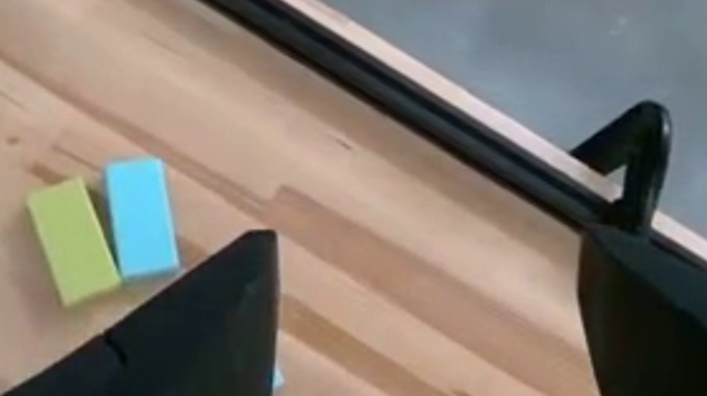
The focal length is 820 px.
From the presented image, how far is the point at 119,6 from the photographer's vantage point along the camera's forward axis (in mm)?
478

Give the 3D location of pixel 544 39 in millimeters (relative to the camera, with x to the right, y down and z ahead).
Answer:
(374, -313, 1581)

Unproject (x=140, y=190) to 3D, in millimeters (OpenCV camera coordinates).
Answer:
(-112, -5, 434)

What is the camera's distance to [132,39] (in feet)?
1.555

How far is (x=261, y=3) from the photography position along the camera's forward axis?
1.603 ft

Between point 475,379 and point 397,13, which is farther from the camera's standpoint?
point 397,13

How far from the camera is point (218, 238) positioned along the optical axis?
1.480ft

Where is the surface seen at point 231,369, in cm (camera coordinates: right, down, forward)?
(-1.2, 1.6, 8.1)

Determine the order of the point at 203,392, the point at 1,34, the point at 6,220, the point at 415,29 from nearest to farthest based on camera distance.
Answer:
1. the point at 203,392
2. the point at 6,220
3. the point at 1,34
4. the point at 415,29

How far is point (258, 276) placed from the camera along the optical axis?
0.091 m

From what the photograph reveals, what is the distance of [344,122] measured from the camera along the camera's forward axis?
488mm

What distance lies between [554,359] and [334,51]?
220 mm

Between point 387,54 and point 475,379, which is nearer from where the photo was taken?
point 475,379

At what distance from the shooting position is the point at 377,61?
492 millimetres

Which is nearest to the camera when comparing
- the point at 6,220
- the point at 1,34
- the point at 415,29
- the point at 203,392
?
the point at 203,392

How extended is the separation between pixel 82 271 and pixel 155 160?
0.226ft

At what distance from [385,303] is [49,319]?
0.176m

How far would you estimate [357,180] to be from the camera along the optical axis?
1.573 feet

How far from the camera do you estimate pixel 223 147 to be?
46.7cm

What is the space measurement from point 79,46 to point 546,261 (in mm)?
300

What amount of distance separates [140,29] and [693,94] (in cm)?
140.5

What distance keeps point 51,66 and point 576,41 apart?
131.5 cm

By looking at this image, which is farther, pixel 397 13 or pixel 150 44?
pixel 397 13
